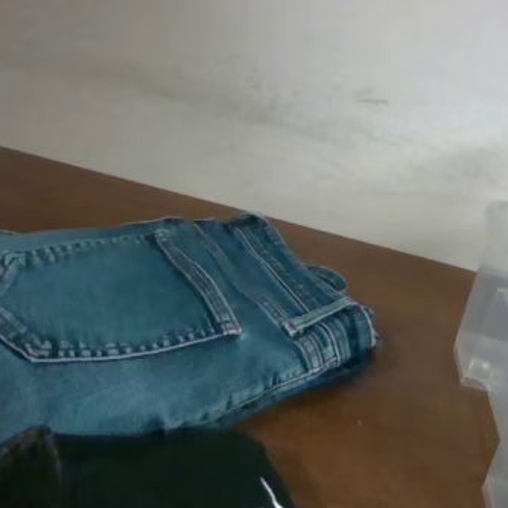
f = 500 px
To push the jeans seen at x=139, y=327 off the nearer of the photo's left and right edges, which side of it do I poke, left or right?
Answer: right
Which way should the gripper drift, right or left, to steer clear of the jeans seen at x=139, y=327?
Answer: right
